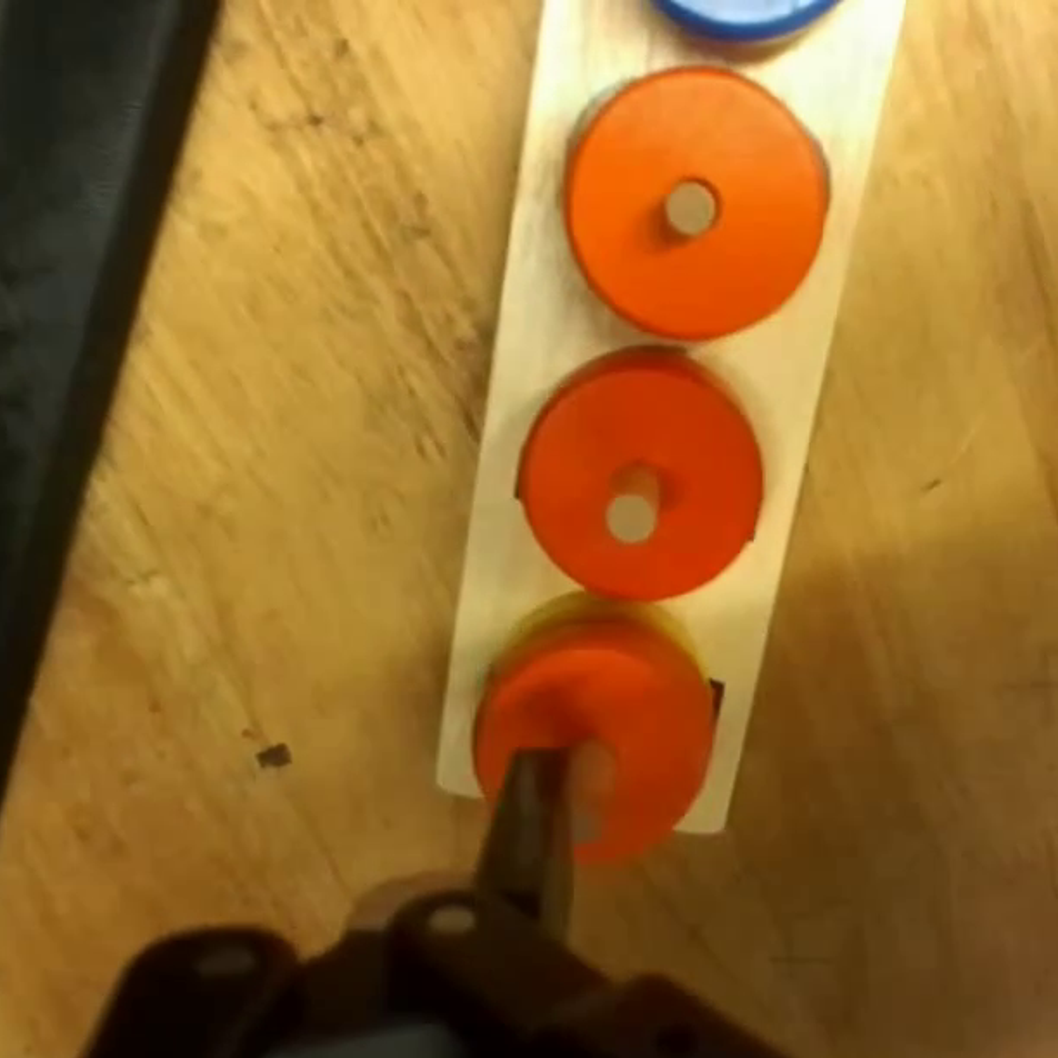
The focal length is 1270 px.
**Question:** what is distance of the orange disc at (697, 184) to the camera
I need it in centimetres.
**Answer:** It's about 17.7 cm away.

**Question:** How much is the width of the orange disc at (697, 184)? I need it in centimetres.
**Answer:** 3.6 cm or so.

